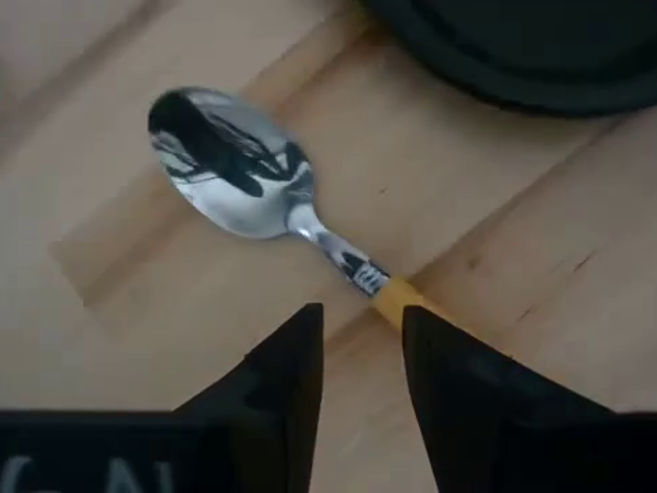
Question: what depth is the spoon at (256, 192) at
Roughly is fine.
Answer: 6 inches.

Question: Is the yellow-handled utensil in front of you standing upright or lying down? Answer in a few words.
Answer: Lying down

Question: Which one's nearer, the spot at (171, 203) or the spot at (490, 434)?
Answer: The spot at (490, 434).

Question: Say how far the spot at (490, 434) is from the spoon at (256, 192). Roughly is fine.
Answer: 5 inches.

Question: How far away from the viewer does the spot at (204, 366) sit? Roughly is fine.
Answer: 7 inches.

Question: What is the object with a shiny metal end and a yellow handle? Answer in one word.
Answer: Spoon

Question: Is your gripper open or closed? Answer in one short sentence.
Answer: My gripper is open.

